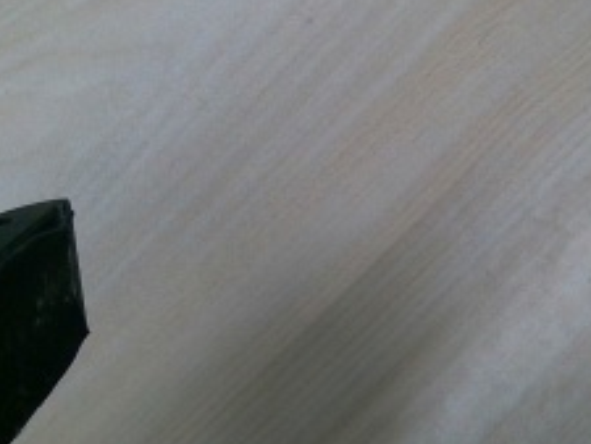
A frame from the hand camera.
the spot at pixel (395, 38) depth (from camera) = 0.152m.
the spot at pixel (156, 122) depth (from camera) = 0.150m.
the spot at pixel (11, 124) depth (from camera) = 0.150m.
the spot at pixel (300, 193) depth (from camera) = 0.148m.
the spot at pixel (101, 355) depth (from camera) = 0.144m.
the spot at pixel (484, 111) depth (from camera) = 0.150m.
